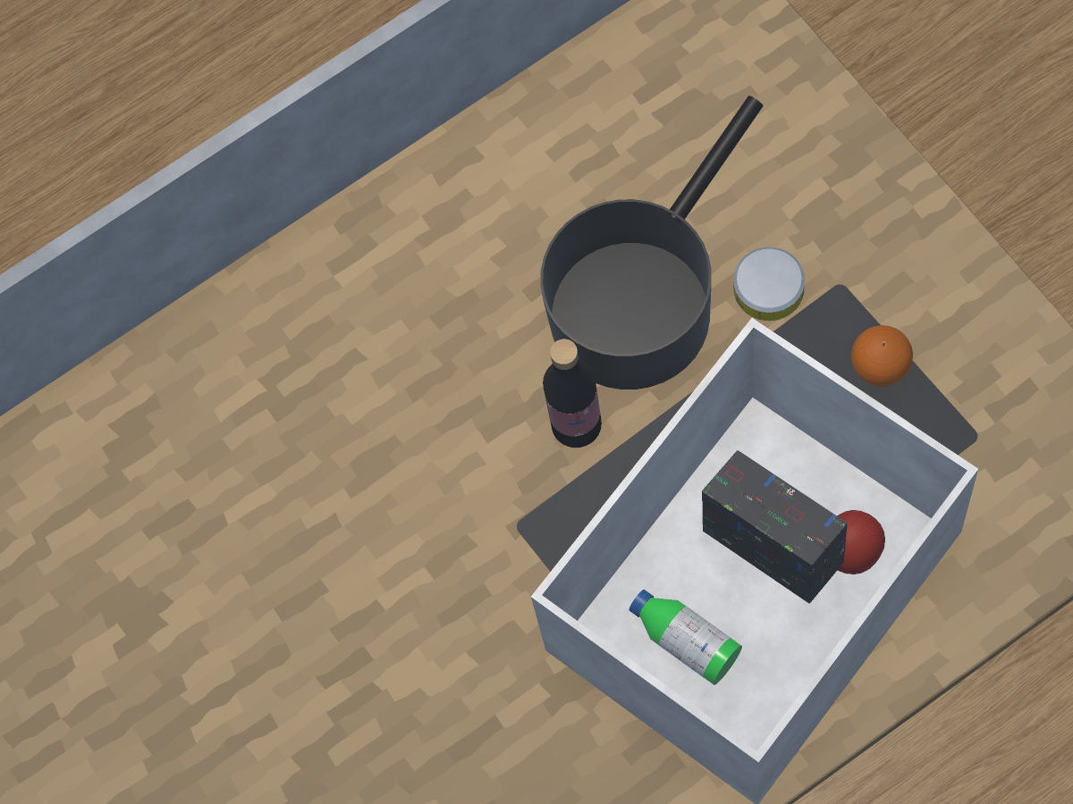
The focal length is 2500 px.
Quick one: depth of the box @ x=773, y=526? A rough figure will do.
About 2.7 m from the camera.
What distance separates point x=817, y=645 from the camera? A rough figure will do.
The depth is 2.9 m.
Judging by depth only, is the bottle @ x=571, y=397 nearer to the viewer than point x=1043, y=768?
Yes
